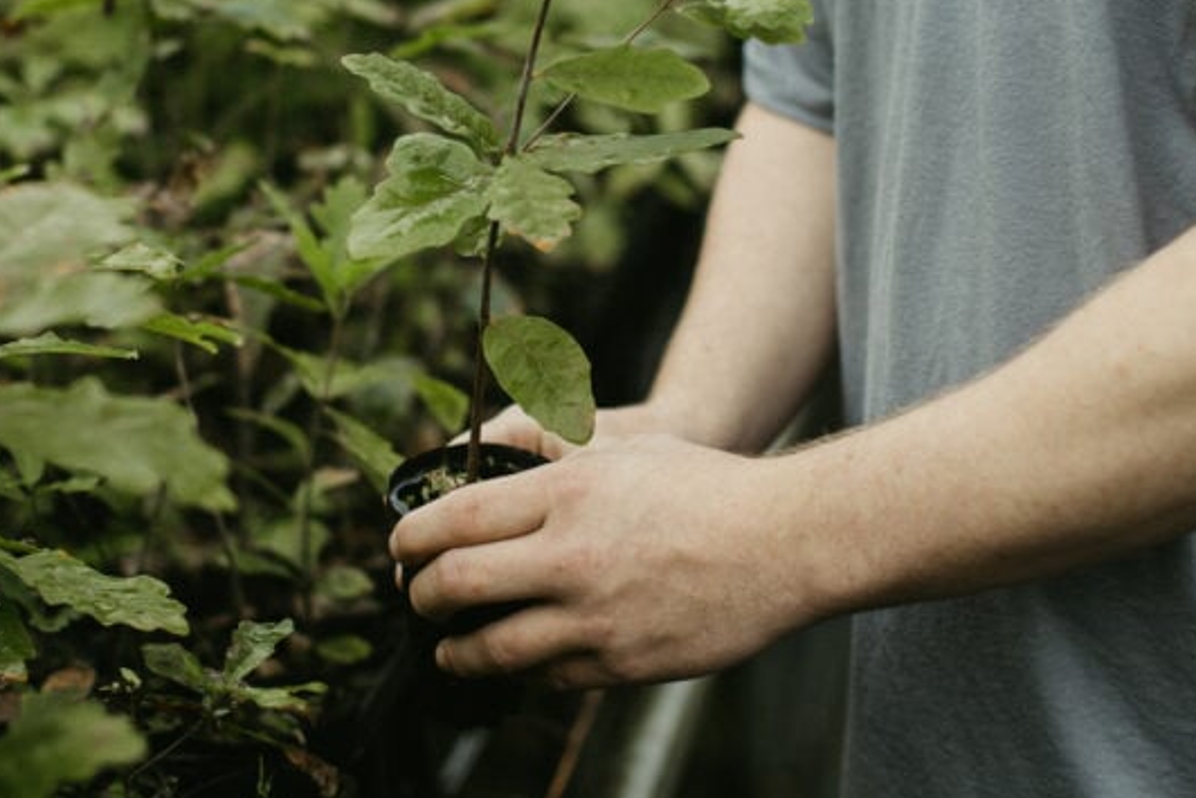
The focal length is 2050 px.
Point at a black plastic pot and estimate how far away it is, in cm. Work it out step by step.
Position in the image: (414, 495)
Edges: (448, 446), (468, 724)
Span in pixels = √((468 - 448)² + (724 - 446)²) = 279 px
Real span ≈ 10.0 cm
Distance = focal length · real span / span in pixels = 2050 · 10.0 / 279 = 73.5 cm
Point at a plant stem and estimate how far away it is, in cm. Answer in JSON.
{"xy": [493, 230], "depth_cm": 67.2}
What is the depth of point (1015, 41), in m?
0.722
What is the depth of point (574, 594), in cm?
65.9
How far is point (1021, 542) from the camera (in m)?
0.623
